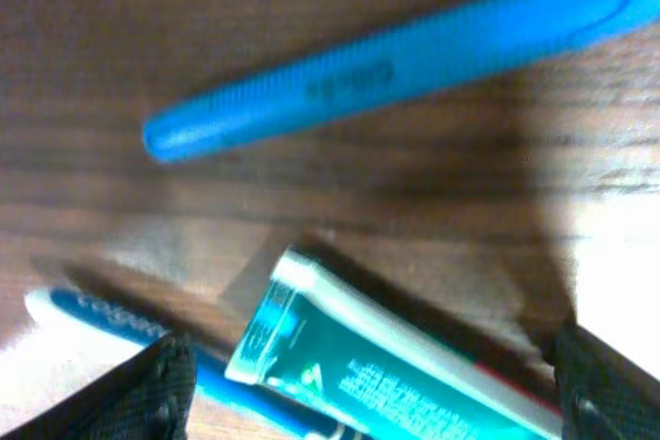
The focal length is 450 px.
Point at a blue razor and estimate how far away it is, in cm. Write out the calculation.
Position in the image: (547, 18)
Edge pixels: (461, 5), (483, 78)
Size in pixels = sqrt((483 - 461)^2 + (78 - 5)^2) = 76 px
Real size ≈ 1.1 cm
Depth = focal length * real size / size in pixels = 450 * 1.1 / 76 = 6.5 cm
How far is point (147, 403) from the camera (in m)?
0.069
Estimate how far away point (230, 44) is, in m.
0.088
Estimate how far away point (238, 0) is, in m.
0.084
